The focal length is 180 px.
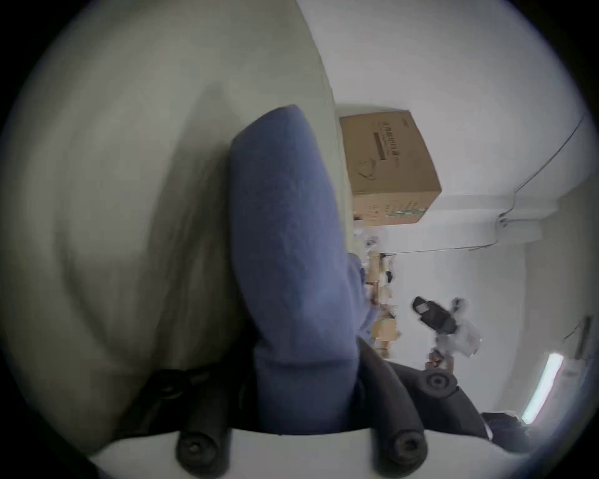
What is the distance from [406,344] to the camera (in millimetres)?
2618

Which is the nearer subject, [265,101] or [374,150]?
[265,101]

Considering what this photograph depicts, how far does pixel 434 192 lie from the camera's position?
687 mm

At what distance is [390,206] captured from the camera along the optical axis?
2.965ft

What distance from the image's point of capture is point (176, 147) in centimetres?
4.7

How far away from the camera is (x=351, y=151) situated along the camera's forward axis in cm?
88.5

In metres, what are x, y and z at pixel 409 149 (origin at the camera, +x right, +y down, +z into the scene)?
(0.599, -0.501, 0.772)

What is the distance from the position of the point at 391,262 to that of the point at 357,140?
2827 millimetres

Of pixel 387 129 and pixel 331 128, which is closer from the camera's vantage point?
pixel 331 128

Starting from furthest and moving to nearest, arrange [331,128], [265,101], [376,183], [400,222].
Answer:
[400,222]
[376,183]
[331,128]
[265,101]

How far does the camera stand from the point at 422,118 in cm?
82.0

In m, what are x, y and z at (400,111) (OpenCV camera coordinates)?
(0.652, -0.834, 0.826)

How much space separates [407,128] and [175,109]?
120.0 centimetres

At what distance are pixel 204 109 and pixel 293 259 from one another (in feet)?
0.245

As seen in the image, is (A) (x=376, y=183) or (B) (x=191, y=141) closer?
(B) (x=191, y=141)

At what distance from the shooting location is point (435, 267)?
2.762 meters

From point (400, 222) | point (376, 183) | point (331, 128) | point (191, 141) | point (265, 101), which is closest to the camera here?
point (191, 141)

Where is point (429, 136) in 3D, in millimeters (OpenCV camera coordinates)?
(979, -788, 957)

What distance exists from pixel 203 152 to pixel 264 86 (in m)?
0.093

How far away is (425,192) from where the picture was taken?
70.2cm

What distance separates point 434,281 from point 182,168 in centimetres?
384.4

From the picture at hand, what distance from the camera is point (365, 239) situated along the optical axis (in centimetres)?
111.0

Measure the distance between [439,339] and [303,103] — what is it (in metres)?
0.465
